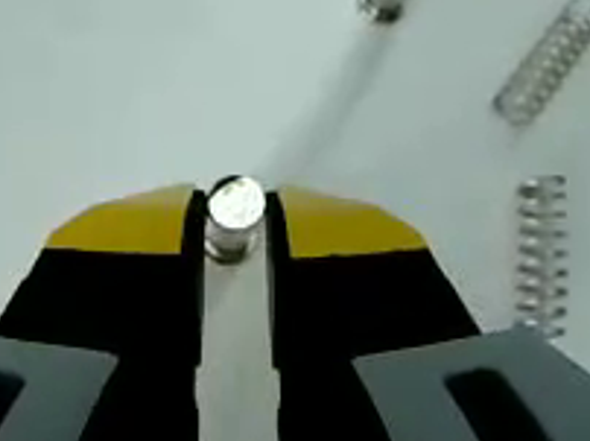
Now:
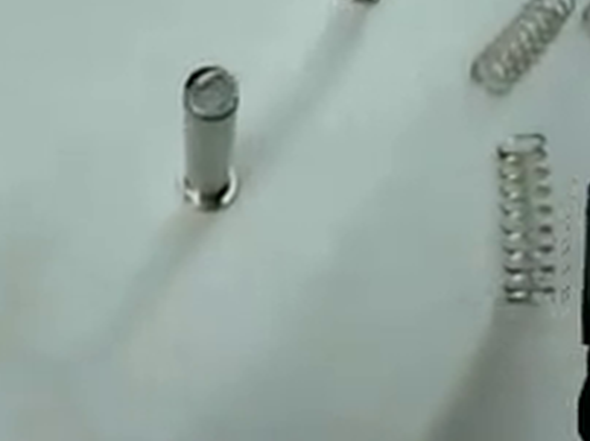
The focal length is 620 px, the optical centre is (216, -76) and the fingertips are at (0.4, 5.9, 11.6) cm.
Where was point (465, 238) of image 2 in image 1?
[485, 282]
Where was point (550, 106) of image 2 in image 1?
[570, 140]
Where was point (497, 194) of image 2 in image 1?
[517, 238]
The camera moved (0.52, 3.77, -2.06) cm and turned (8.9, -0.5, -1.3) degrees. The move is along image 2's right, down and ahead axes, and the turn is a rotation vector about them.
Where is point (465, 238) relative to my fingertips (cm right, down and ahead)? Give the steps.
Same point in image 1: (485, 282)
Lens distortion: too large to triangulate
Depth by eye ≈ 15.1 cm
Right of the camera ≈ 7.2 cm
Down from the camera ≈ 9.0 cm
Offset = (right, down, depth) - fingertips = (7.2, 9.0, 15.1) - (0.4, 5.9, 11.6) = (6.8, 3.1, 3.5) cm
Would closing now pinch that exact spot? no
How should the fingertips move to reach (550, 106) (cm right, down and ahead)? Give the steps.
Same point in image 1: (570, 140)
Lens distortion: too large to triangulate
Depth by eye ≈ 18.2 cm
Right of the camera ≈ 11.4 cm
Down from the camera ≈ 6.2 cm
Offset = (right, down, depth) - fingertips = (11.4, 6.2, 18.2) - (0.4, 5.9, 11.6) = (11.0, 0.3, 6.6) cm
Would closing now pinch that exact spot? no
